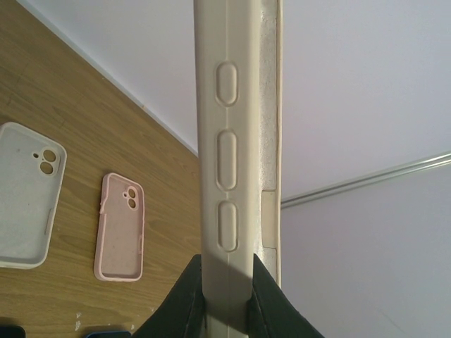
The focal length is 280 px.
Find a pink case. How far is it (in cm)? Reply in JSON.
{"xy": [120, 250], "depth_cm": 38.7}
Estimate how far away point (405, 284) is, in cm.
75.7
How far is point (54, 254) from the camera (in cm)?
30.8
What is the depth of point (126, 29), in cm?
44.2
